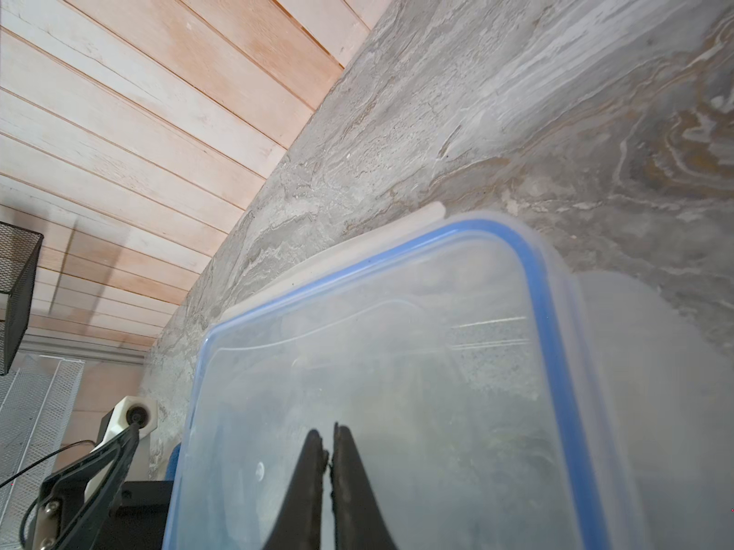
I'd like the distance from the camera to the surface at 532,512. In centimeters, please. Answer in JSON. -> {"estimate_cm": 14.1}
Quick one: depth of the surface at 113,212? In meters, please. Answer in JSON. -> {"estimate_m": 0.502}
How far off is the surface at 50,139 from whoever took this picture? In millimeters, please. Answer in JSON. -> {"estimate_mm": 394}
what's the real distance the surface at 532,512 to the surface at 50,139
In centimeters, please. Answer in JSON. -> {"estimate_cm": 65.1}
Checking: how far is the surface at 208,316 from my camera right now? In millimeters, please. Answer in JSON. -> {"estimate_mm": 518}
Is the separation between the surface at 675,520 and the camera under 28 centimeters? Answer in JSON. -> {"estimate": true}
